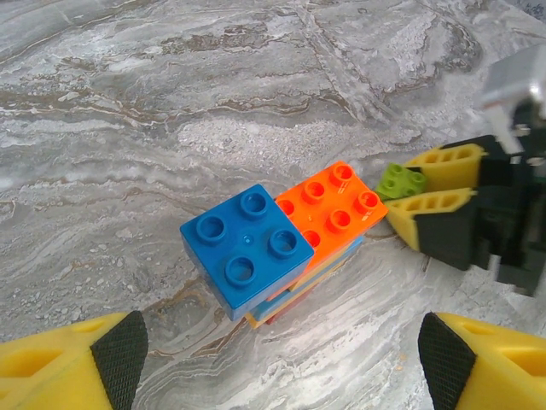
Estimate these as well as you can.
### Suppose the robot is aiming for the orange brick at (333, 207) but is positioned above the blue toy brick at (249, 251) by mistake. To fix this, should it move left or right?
right

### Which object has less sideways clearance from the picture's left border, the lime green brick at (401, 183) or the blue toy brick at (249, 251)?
the blue toy brick

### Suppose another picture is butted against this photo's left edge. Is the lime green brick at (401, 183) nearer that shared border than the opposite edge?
no

